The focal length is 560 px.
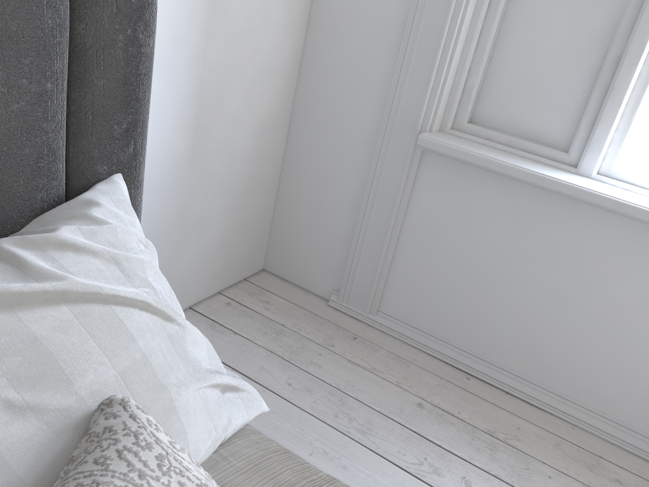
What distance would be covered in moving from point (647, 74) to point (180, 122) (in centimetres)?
145

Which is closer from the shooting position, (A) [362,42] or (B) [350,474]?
(B) [350,474]

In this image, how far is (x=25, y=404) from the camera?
631mm

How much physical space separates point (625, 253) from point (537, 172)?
39cm

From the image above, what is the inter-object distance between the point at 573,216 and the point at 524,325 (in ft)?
1.44

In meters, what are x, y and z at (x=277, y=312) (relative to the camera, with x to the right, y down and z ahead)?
(-0.19, 0.29, 2.27)

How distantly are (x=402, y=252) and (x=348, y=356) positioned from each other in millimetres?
453

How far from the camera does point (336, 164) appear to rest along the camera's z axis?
88.4 inches

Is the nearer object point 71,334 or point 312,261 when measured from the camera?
point 71,334

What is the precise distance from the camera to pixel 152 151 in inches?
66.7

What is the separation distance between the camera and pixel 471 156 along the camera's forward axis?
1876mm

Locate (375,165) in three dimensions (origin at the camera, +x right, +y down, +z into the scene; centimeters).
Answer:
(19, -29, 214)

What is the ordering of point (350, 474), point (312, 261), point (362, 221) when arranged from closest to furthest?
1. point (350, 474)
2. point (362, 221)
3. point (312, 261)

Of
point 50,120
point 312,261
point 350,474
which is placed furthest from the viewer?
point 312,261

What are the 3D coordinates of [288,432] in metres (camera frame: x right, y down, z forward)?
(-0.11, 0.57, 1.68)

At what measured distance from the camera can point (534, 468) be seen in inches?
69.2

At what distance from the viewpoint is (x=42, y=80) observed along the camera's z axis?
29.6 inches

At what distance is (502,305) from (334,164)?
0.84m

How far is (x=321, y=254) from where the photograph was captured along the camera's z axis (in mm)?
2397

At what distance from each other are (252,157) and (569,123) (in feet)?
3.75

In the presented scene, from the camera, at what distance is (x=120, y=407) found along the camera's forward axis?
0.64m

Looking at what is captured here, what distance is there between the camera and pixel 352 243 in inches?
89.5

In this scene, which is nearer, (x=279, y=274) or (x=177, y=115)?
(x=177, y=115)
